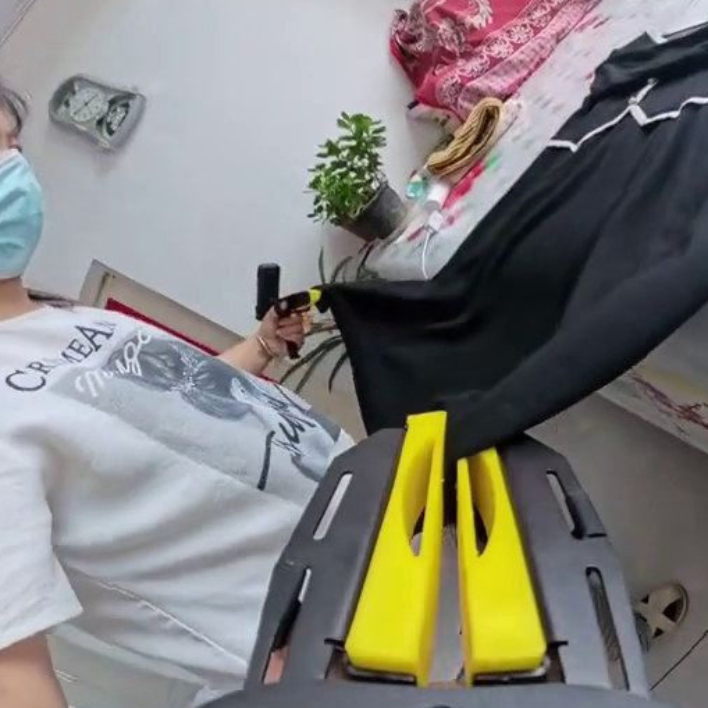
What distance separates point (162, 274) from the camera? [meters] approximately 1.56 m
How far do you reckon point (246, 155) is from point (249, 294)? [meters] approximately 0.57 m
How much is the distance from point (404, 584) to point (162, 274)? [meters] approximately 1.75 m
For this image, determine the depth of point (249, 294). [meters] approximately 1.64 m
